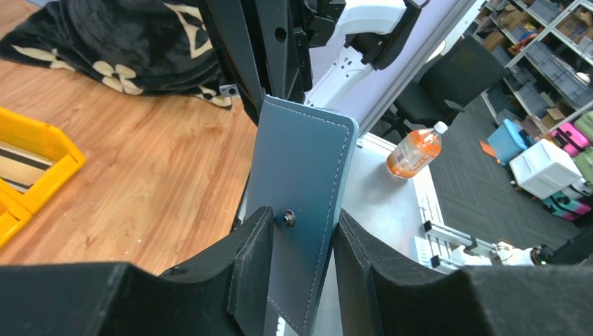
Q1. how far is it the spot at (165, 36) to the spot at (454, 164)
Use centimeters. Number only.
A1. 309

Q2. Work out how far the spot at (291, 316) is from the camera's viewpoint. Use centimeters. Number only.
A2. 14

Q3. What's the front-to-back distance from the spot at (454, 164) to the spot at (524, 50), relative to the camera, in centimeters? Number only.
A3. 133

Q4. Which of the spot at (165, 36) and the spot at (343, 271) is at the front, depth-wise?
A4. spot at (343, 271)

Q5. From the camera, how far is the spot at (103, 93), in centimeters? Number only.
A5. 65

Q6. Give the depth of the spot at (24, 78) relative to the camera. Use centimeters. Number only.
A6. 59

